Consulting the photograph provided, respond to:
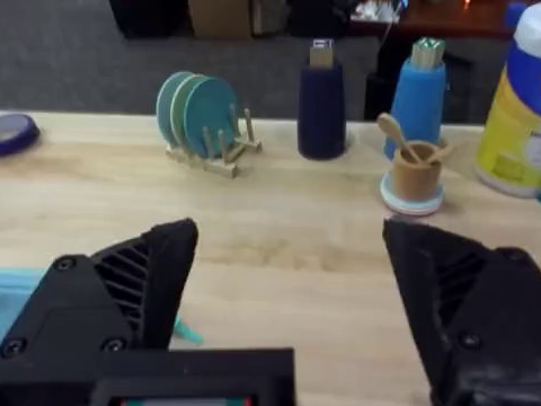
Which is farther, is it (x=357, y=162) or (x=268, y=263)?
(x=357, y=162)

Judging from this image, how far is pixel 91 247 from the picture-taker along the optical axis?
524 mm

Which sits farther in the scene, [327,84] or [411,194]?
[327,84]

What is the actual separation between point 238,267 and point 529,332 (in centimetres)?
39.3

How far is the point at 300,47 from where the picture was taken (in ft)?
9.920

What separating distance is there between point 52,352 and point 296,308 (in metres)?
0.346

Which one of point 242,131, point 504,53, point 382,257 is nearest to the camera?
point 382,257

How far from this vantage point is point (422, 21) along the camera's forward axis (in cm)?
126.1

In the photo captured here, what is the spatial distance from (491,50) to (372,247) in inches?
115.78

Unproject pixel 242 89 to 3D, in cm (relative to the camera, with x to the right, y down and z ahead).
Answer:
(-17.4, -72.2, 262.1)

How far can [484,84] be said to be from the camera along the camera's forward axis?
2.476 m

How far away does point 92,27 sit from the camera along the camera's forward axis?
3.639m

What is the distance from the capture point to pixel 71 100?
2690mm

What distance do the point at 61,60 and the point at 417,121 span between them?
3.333m

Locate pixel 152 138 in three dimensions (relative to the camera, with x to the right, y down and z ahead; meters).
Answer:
(-0.196, -0.108, 0.694)

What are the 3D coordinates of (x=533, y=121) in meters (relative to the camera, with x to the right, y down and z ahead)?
(0.302, -0.094, 0.458)

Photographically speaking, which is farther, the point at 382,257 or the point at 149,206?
the point at 149,206

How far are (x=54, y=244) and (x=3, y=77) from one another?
3.138 metres

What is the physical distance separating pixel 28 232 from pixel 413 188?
1.623 ft

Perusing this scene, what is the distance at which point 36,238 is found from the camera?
542mm

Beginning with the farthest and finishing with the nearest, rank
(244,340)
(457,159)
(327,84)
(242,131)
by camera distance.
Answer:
(242,131) > (457,159) > (327,84) > (244,340)

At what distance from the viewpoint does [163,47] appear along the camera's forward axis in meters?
3.203

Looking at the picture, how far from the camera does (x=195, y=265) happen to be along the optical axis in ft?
1.607
